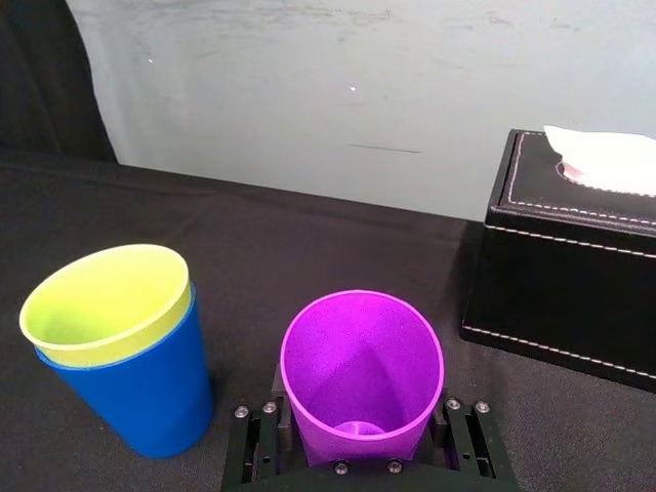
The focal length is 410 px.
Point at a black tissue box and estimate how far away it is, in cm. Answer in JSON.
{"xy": [564, 292], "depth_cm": 20.9}
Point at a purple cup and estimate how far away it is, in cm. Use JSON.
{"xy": [363, 363], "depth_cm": 18.2}
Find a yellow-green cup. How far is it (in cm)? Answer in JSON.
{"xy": [104, 308], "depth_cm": 19.3}
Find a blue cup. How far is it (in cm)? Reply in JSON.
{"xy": [154, 395], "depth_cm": 16.6}
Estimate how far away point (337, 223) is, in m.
0.38
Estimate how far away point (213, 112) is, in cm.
74.5
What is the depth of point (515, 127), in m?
0.55
